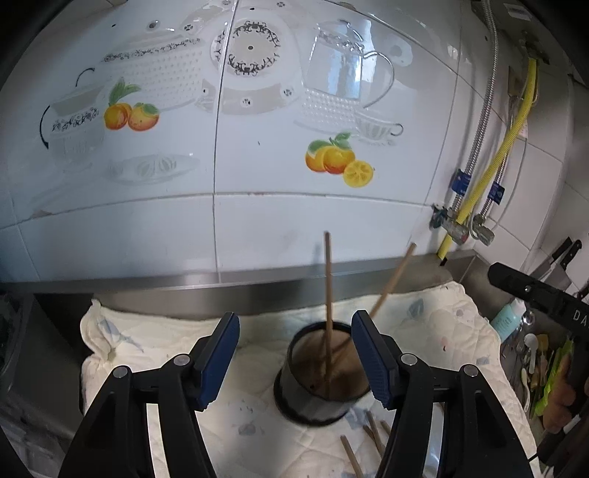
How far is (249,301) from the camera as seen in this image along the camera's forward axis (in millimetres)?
302

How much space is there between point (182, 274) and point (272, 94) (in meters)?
0.24

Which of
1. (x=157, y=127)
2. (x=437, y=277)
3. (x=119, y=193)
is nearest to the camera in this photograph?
(x=157, y=127)

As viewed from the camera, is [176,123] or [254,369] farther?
[254,369]

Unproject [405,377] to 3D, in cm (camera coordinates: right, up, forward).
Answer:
(4.0, -4.4, 6.7)

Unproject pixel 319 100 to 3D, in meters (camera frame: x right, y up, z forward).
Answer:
(0.026, 0.165, 0.199)

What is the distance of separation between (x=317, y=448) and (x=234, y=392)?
13.4cm

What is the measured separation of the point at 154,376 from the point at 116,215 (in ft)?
0.72

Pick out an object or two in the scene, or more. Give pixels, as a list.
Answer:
- round dark holder cup (320, 382)

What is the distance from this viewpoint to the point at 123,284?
0.774 feet

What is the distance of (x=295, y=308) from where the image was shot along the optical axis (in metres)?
0.34

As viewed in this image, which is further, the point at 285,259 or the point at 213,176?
the point at 285,259

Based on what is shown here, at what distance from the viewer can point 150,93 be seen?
0.14 metres

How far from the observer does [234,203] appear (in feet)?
0.80

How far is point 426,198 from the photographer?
33.3 centimetres

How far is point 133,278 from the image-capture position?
249mm

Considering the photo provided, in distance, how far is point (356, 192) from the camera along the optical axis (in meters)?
0.28

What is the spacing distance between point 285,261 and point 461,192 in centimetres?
31.9
